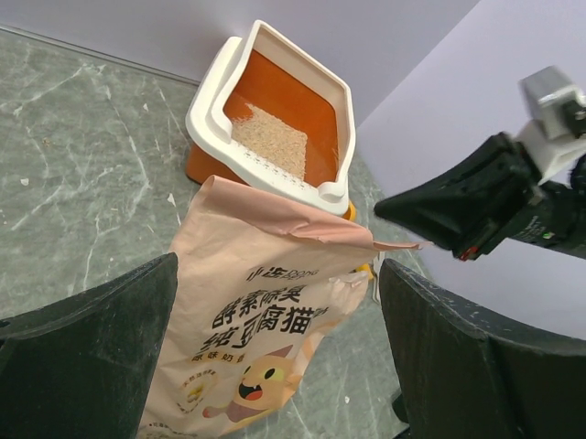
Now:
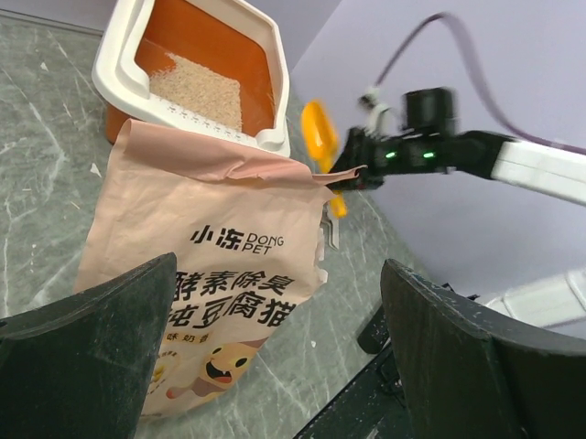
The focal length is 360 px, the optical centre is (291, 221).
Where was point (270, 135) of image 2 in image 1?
[331, 188]
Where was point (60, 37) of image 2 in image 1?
[162, 83]
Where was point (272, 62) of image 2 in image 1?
[341, 121]
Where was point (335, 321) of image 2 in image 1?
[371, 380]
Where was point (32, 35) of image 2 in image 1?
[141, 80]
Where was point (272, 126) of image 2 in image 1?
[334, 180]
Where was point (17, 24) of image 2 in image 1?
[132, 72]
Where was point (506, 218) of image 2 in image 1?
[568, 302]
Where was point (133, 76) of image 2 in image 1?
[220, 123]
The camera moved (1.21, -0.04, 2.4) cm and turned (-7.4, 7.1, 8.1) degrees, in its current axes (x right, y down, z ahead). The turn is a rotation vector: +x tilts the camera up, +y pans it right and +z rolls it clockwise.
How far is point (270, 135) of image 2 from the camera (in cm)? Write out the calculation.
In image 1: (331, 188)
Lens distortion: small
With the camera's turn undone = (331, 188) rotated by (7.4, -7.1, -8.1) degrees = (278, 138)
Parallax in x = 278 - 270 = 8 px, too small to triangulate
Depth ≈ 53.4 cm
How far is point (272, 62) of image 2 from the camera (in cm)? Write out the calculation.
In image 1: (341, 121)
Lens distortion: small
With the camera's turn undone = (341, 121) rotated by (7.4, -7.1, -8.1) degrees = (279, 67)
Parallax in x = 279 - 272 = 7 px, too small to triangulate
Depth ≈ 65.6 cm
